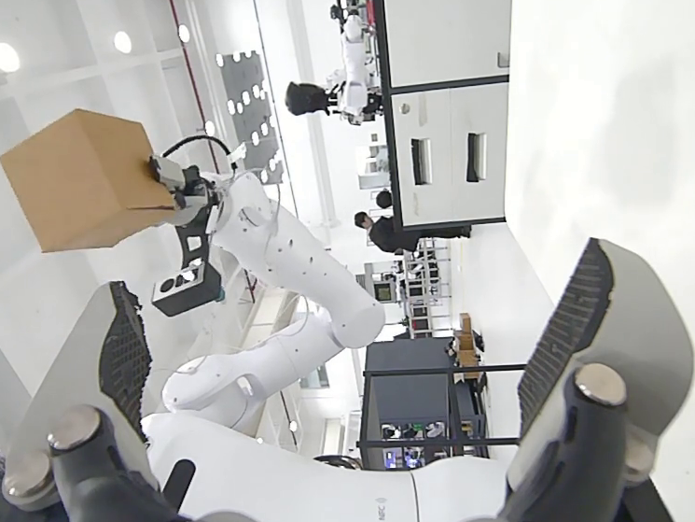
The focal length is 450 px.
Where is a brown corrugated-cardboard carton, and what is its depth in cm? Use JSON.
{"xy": [83, 182], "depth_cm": 31.9}
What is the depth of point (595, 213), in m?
0.455
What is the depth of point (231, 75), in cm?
694.3
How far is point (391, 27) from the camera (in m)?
0.920
